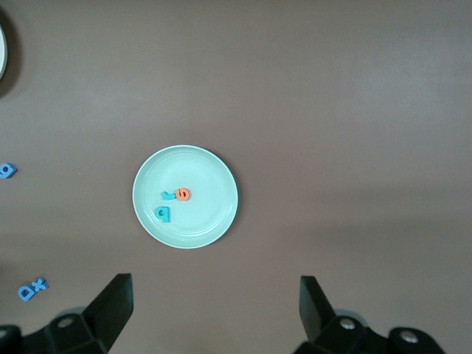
- jaw tips to the blue plate at (x=200, y=219) forward along the gripper's axis: 0.39 metres
- the blue plate at (x=200, y=219) lateral offset from jaws: 0.06 metres left
